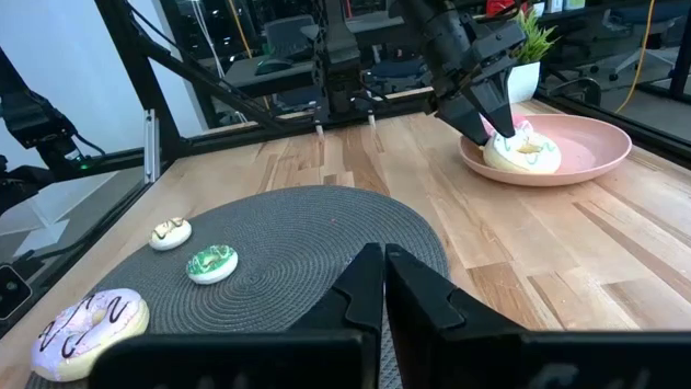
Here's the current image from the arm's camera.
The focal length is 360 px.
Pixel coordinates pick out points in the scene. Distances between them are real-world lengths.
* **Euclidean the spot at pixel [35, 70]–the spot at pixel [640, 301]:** 3.07 m
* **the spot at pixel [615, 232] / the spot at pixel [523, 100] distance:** 0.44 m
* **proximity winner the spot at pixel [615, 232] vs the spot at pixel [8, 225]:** the spot at pixel [615, 232]
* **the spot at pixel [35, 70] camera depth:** 2.25 m
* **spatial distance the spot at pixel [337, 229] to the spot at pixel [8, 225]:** 2.92 m
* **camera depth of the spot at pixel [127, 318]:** 0.31 m
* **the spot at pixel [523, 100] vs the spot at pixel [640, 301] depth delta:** 0.43 m
